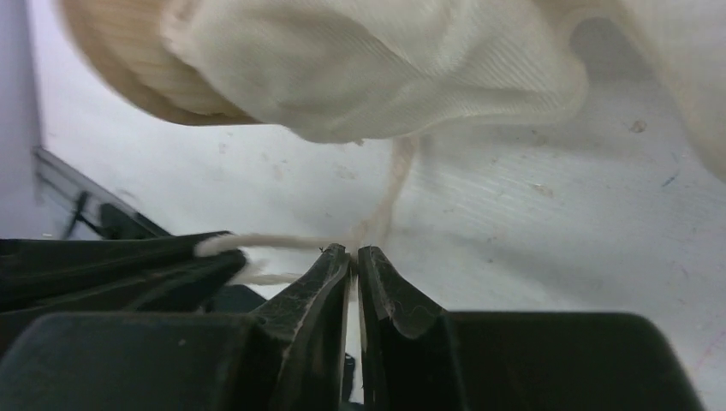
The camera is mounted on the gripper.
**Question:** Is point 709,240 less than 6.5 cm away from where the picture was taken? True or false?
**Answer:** false

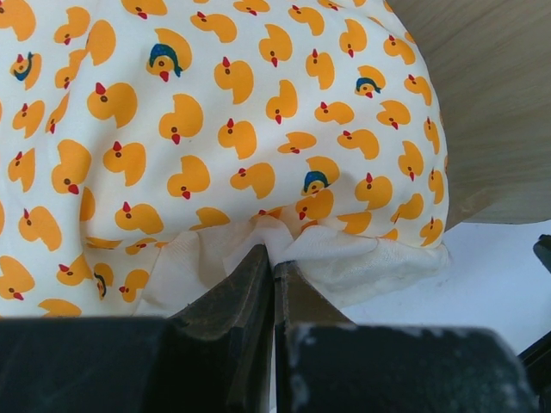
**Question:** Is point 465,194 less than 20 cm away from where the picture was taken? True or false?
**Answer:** false

